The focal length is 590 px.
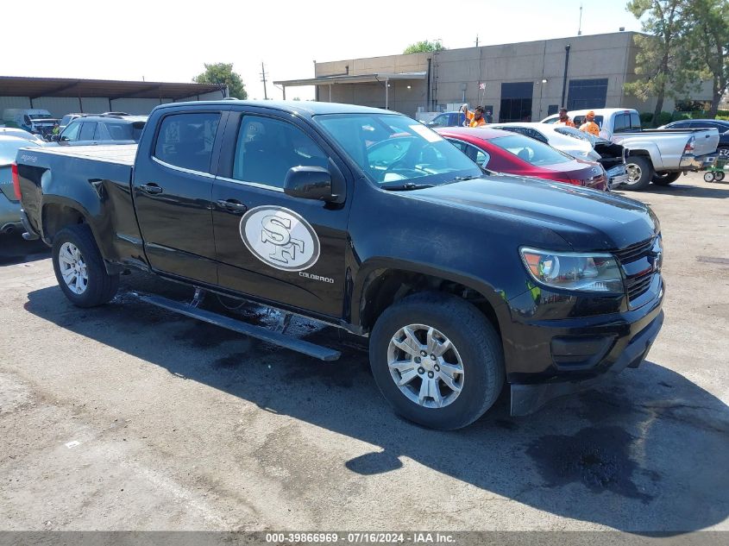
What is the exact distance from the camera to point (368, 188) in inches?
148

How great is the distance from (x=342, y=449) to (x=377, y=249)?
1221 millimetres

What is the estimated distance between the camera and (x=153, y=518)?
2904mm

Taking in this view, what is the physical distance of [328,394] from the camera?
4.22 metres

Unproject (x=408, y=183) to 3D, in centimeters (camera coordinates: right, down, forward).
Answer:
(30, -61, 401)

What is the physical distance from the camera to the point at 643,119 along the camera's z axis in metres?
37.2

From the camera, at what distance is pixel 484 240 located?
3.29 m

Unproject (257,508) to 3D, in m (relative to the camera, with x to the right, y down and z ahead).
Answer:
(-0.54, 1.19, 2.98)

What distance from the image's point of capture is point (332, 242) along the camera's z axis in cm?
385

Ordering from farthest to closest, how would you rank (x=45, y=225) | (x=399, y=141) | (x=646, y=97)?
(x=646, y=97)
(x=45, y=225)
(x=399, y=141)

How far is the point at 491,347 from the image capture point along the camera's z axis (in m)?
3.36

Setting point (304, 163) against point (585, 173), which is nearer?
point (304, 163)

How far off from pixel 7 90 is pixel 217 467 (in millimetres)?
41119

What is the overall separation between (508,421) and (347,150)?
2.09m

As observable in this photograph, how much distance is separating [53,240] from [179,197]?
2233 millimetres

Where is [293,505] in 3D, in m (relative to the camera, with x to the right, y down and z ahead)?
(-0.36, 1.19, 3.00)

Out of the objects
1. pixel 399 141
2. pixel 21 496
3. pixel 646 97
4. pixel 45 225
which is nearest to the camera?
pixel 21 496

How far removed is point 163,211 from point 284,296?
4.55 ft

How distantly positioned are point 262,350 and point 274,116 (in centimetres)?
195

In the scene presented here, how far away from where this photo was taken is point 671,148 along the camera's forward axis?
13.9 m

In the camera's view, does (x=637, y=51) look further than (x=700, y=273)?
Yes

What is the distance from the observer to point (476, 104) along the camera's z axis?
44250 millimetres
